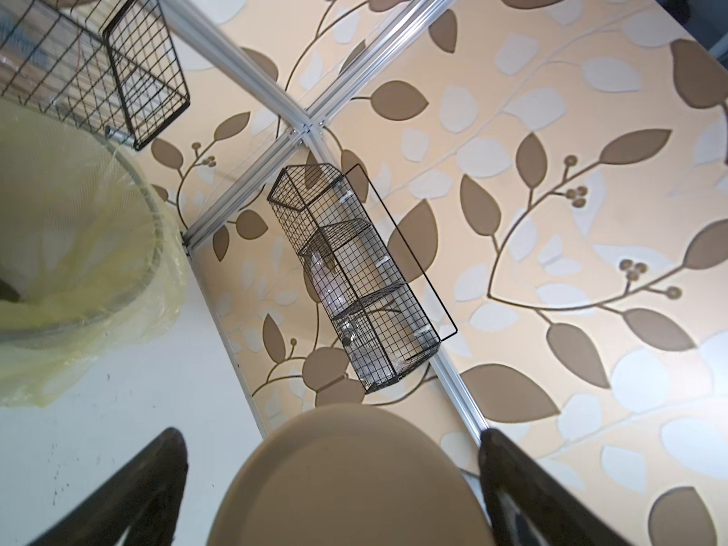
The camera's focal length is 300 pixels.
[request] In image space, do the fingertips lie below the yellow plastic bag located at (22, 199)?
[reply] yes
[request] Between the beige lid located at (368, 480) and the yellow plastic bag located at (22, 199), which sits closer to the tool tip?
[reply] the beige lid
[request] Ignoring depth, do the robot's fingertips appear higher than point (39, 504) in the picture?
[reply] yes
